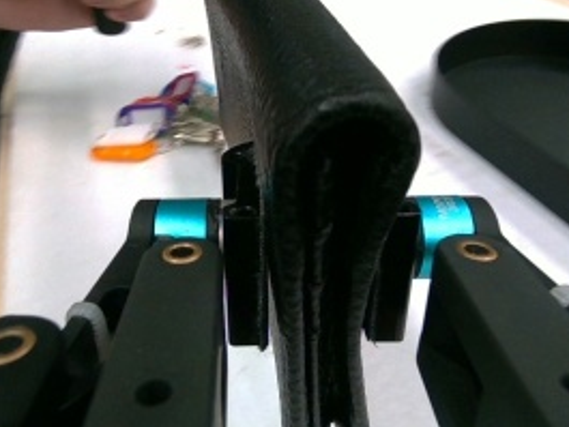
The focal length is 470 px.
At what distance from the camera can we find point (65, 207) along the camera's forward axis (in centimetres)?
27.4

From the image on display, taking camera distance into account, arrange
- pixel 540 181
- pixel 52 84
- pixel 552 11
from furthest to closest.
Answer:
1. pixel 552 11
2. pixel 52 84
3. pixel 540 181

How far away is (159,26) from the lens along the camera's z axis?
0.483 m

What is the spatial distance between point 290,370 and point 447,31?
16.81 inches

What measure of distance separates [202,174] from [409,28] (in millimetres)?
270

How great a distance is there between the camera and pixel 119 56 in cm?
43.4

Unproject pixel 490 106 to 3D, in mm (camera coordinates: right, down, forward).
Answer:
(142, -75, 327)

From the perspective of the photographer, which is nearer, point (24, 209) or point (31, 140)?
point (24, 209)

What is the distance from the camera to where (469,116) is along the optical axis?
0.281 metres

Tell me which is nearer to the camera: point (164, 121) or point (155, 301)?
point (155, 301)

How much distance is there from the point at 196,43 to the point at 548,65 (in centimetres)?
30.3

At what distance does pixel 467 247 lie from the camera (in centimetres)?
7.9

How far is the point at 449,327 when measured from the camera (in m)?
0.075

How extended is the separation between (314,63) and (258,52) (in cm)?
1.8

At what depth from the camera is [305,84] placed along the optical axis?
6.3cm

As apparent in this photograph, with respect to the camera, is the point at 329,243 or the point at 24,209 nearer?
the point at 329,243

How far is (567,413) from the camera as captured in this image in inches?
1.91

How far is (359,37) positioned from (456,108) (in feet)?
0.583

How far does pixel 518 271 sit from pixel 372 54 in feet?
1.192

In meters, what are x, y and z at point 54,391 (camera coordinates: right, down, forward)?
(-0.027, 0.021, 0.053)

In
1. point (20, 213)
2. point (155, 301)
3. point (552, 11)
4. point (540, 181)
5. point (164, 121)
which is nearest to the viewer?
point (155, 301)

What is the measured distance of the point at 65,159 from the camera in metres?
0.310

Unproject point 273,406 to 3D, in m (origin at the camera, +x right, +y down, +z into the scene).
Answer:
(-0.004, 0.074, 0.179)
